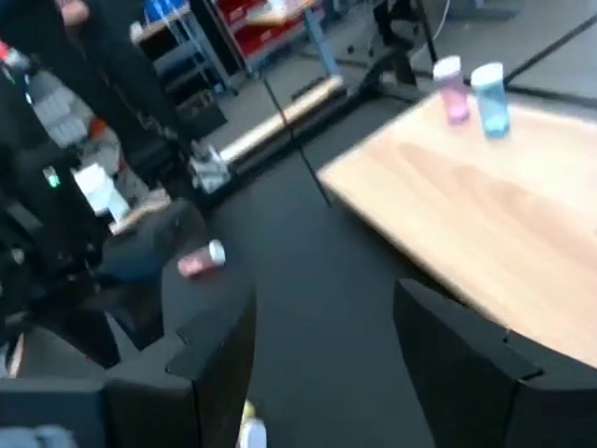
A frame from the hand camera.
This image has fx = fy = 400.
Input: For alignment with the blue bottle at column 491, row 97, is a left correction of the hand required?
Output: no
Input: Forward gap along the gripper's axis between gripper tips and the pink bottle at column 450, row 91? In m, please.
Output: In the gripper's forward direction, the gap from the tips to the pink bottle at column 450, row 91 measures 0.350 m.
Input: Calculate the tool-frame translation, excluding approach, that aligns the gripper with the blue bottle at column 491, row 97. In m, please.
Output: In the gripper's frame, pointing the fingers straight at the blue bottle at column 491, row 97 calls for a shift of 0.181 m to the right and 0.037 m up.
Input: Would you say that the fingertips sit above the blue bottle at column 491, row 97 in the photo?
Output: No.
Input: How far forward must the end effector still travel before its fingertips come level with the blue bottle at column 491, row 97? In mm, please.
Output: Depth-wise, along the approach, the blue bottle at column 491, row 97 lies in front of the fingers by 295 mm.
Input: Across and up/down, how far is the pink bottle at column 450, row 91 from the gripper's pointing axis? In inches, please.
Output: The in-plane displacement from the gripper axis to the pink bottle at column 450, row 91 amounts to 6.4 in to the right and 1.6 in up.
